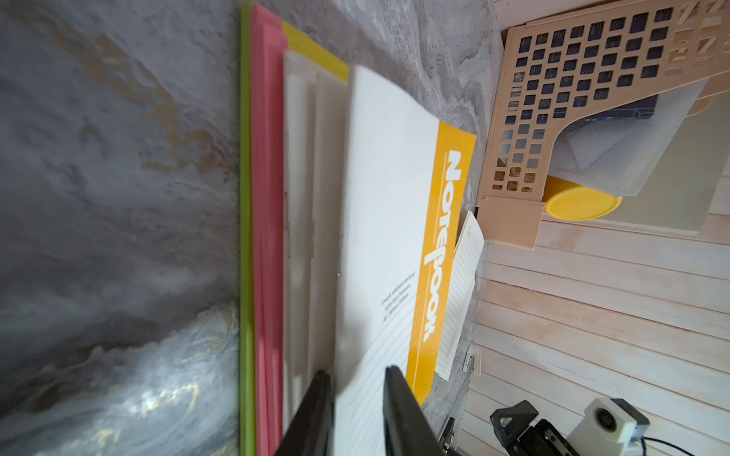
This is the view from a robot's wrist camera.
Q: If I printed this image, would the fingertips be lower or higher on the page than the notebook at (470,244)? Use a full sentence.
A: In the image, the fingertips appear lower than the notebook at (470,244).
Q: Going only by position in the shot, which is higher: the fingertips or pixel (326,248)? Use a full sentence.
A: In the shot, pixel (326,248) appears higher than the fingertips.
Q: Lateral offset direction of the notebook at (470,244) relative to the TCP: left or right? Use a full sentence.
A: Relative to the end effector, the notebook at (470,244) falls on the right.
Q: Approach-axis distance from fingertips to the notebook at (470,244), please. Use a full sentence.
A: To be level with the notebook at (470,244), the gripper must still advance 256 mm.
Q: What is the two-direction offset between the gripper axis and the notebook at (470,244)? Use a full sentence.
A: Move the gripper 160 mm to the right and 90 mm down.
